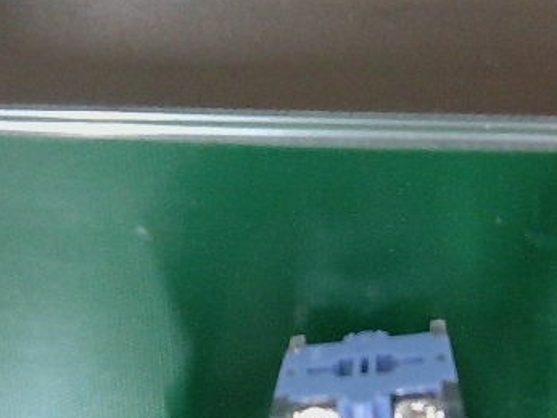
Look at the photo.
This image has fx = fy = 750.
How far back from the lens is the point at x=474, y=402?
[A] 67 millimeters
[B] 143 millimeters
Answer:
B
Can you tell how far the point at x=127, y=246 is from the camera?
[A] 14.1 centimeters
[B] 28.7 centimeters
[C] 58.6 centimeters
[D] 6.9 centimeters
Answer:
A
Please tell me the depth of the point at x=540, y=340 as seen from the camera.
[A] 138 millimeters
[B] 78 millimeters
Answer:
A
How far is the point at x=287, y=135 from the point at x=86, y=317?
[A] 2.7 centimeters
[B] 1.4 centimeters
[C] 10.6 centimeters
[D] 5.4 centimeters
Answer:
D
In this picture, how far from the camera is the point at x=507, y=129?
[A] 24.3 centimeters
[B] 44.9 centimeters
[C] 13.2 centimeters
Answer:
C
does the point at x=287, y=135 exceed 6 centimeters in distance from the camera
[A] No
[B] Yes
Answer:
B
